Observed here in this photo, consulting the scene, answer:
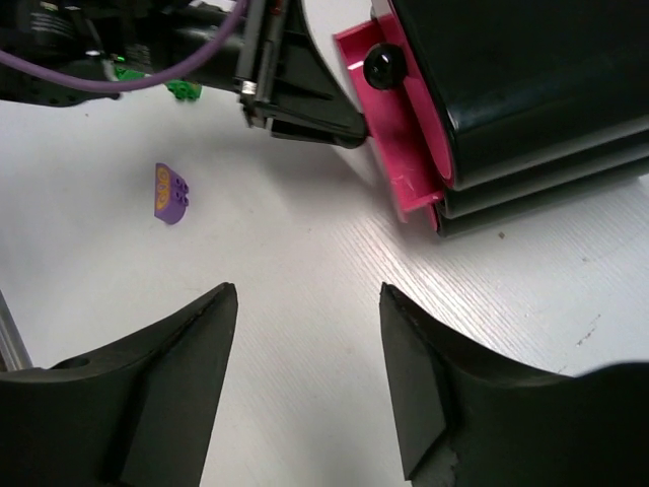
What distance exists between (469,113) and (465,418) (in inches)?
7.54

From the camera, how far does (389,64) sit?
10.23 inches

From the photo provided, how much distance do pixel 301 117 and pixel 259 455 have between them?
0.306 metres

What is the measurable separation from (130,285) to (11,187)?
0.794 ft

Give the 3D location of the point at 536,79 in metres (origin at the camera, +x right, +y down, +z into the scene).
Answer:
(0.115, -0.092, 0.212)

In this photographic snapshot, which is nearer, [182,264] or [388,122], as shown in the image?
[388,122]

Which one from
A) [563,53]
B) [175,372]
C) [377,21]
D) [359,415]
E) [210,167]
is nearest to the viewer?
[175,372]

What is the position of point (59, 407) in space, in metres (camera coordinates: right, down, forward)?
(-0.034, 0.020, 0.051)

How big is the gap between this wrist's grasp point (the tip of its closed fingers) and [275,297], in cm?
26.3

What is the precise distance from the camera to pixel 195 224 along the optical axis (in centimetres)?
44.6

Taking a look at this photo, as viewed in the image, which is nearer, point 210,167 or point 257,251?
point 257,251

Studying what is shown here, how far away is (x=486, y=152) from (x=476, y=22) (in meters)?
0.075

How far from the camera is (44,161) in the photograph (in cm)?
51.8

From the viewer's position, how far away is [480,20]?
0.225 meters

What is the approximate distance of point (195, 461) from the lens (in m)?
0.106

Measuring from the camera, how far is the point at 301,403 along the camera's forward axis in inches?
14.78

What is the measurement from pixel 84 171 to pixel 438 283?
45.0 centimetres

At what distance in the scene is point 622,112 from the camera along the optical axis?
0.700ft

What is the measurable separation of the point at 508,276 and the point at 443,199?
0.401 feet

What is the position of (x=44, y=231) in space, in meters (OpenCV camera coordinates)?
(-0.351, -0.022, 0.490)

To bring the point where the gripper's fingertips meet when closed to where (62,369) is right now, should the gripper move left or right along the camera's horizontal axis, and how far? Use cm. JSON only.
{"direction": "left", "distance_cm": 4.2}

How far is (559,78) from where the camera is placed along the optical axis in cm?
21.1

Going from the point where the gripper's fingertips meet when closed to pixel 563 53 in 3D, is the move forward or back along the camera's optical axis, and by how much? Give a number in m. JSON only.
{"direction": "forward", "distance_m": 0.062}

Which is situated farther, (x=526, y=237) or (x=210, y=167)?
(x=210, y=167)

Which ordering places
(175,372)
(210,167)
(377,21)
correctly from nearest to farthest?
(175,372)
(377,21)
(210,167)

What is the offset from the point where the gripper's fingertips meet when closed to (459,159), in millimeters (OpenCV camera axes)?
(84, -68, 78)

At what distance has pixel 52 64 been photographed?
0.270m
